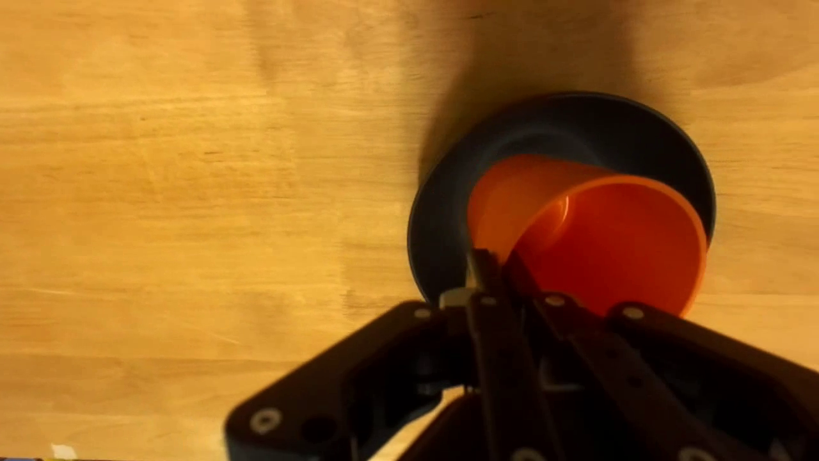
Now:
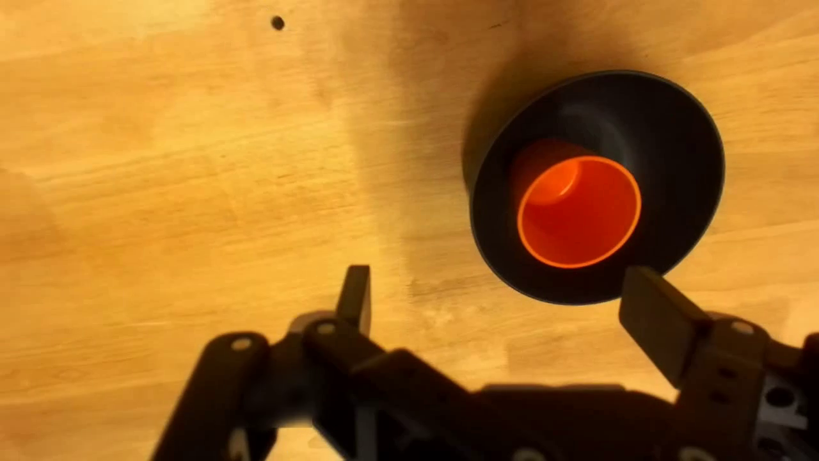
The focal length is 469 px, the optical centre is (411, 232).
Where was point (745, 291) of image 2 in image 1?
hidden
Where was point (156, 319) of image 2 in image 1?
[60, 288]
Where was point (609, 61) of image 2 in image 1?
[604, 80]
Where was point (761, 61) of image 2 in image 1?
[782, 108]
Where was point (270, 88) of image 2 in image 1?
[202, 48]
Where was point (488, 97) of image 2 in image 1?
[458, 99]
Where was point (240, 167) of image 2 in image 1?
[163, 134]
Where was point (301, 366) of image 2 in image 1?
on the gripper
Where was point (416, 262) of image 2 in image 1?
[356, 272]
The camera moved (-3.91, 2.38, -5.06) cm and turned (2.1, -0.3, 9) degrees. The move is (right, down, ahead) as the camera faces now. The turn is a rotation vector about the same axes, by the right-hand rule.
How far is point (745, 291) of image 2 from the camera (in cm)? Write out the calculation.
Match in image 1: hidden, so can't triangulate
Depth ≈ 43.3 cm
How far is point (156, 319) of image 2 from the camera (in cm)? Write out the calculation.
Match in image 1: (60, 288)
Lens distortion: small
With the camera's turn undone = (60, 288) rotated by (-2.1, 0.3, -9) degrees = (76, 360)
Shift in x = 76 − 156 = -80 px
Pixels from centre = 76 − 411 = -335 px
Depth = (focal length × move right − pixels from centre × move ahead) / shift = (469 × (-3.91) − (-335) × (-5.06)) / (-80) = (-1833.79 − 1695.1) / (-80) = -3528.89 / (-80) = 44.1 cm
